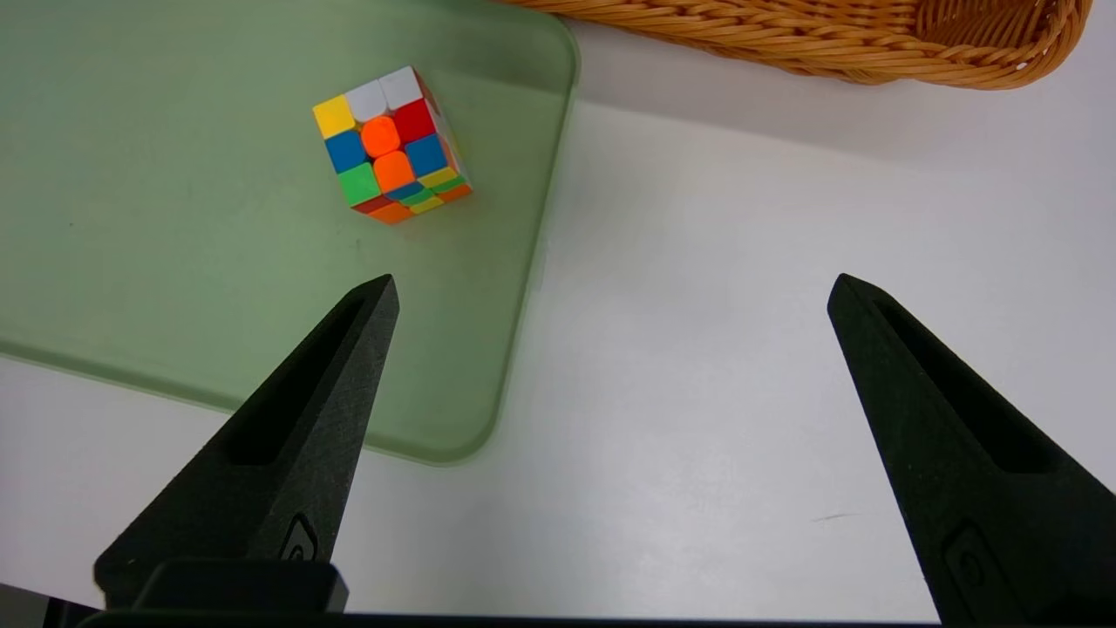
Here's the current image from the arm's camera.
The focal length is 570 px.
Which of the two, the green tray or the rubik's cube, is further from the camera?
The green tray.
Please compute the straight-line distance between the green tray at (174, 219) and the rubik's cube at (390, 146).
168 millimeters.
